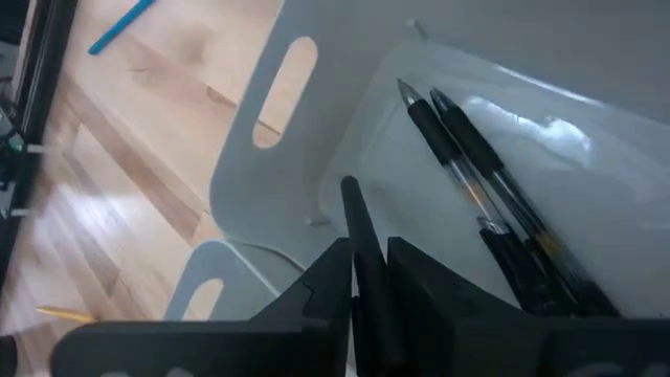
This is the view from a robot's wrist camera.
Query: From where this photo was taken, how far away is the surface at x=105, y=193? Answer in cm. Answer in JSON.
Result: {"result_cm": 39}
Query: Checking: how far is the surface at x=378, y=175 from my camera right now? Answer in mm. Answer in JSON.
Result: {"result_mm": 203}
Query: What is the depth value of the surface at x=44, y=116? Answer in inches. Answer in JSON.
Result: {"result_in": 19}
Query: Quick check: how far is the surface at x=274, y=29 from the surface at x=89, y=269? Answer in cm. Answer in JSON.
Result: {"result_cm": 40}
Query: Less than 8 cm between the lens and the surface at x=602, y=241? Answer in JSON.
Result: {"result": false}
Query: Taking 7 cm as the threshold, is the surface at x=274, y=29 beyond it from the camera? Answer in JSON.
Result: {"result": true}
